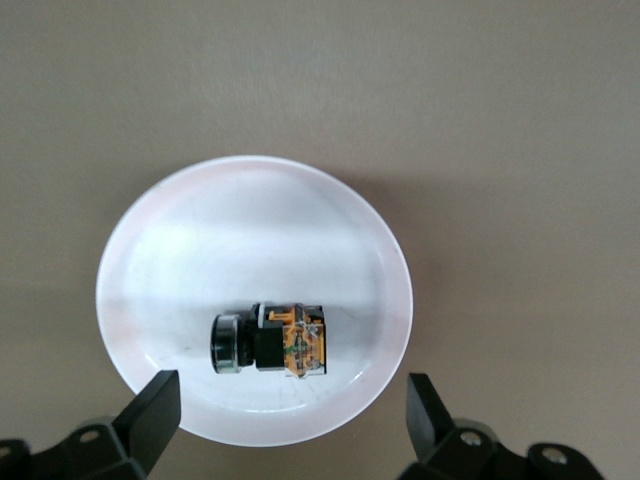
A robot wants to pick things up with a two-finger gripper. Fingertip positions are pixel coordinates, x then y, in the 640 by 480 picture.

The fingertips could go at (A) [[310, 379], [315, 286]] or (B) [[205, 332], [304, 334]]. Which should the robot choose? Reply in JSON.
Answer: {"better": "A", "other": "finger_hits_object"}

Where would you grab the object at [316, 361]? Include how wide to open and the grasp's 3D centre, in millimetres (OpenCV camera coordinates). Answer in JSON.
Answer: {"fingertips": [[271, 288], [271, 373]], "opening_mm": 58, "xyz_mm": [-32, 56, 241]}

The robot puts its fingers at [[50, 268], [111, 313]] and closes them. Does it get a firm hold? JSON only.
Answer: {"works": false, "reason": "finger_hits_object"}

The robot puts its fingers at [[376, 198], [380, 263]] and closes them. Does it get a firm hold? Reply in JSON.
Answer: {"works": false, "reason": "finger_hits_object"}

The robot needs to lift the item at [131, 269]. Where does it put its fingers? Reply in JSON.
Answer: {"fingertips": [[351, 251], [406, 212]]}

